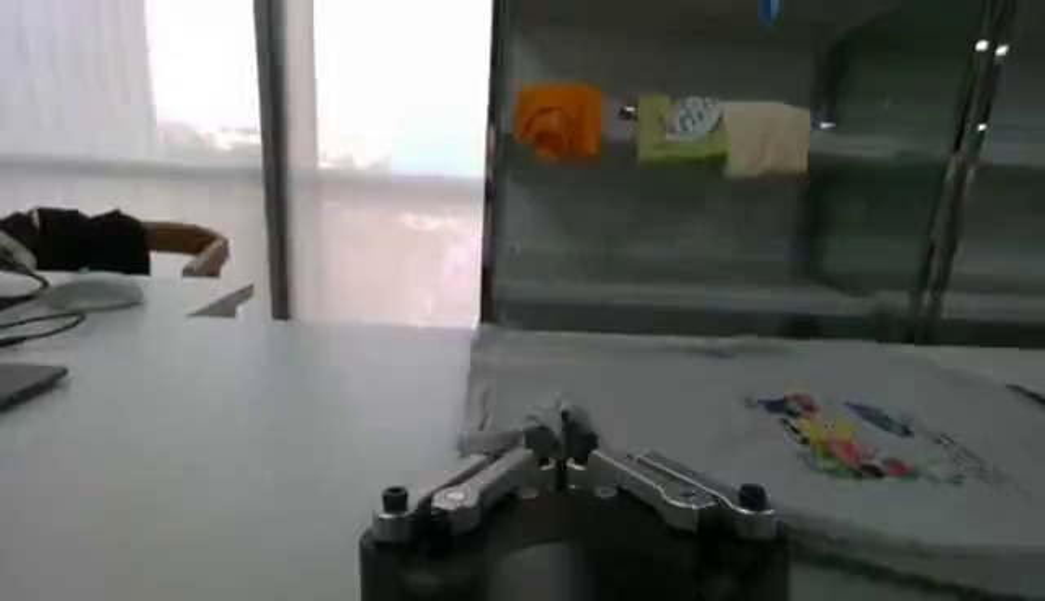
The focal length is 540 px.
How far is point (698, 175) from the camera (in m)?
1.529
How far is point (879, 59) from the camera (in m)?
1.309
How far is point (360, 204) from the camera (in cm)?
174.6
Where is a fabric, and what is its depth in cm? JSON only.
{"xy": [768, 126], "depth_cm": 115.3}
